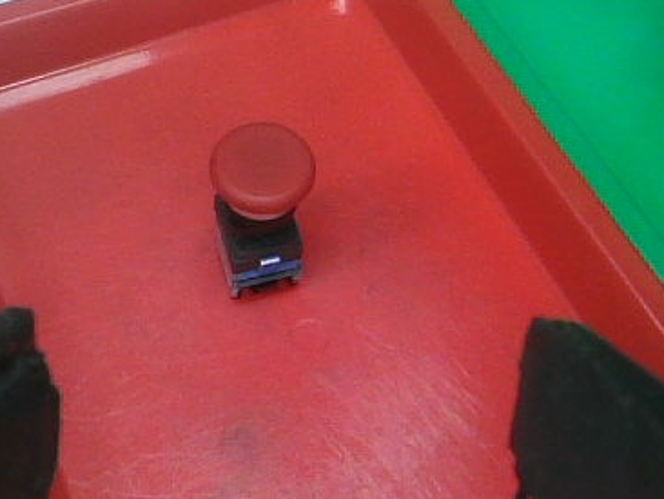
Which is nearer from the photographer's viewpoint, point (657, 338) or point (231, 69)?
point (657, 338)

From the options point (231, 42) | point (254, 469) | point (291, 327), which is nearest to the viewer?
point (254, 469)

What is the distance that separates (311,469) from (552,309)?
0.398 ft

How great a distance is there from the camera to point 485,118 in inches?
15.73

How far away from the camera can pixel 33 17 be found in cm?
39.5

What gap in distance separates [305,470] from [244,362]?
48 mm

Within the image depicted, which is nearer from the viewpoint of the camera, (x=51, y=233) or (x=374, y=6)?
(x=51, y=233)

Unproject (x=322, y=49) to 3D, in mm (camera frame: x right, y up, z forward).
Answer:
(-5, 100, 438)

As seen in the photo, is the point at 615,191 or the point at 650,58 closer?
the point at 615,191

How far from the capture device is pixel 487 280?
0.384 metres

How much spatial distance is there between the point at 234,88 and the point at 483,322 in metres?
0.160

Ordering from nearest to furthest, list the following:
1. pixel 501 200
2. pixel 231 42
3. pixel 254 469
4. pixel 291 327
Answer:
pixel 254 469 → pixel 291 327 → pixel 501 200 → pixel 231 42

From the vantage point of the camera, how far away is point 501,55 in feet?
1.354

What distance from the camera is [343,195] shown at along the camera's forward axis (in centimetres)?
39.8

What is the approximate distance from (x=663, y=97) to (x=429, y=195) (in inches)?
5.44

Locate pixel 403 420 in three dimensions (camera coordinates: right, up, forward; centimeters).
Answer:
(2.7, -6.5, 35.2)

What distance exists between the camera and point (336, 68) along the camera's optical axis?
433 mm

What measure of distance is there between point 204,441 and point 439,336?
0.339 ft

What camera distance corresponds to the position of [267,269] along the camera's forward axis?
0.348 m

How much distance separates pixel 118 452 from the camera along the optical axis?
33.5 centimetres

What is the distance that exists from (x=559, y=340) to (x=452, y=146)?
1.048ft

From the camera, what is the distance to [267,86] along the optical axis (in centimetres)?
42.3

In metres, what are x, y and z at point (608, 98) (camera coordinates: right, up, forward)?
(0.137, 0.075, 0.442)
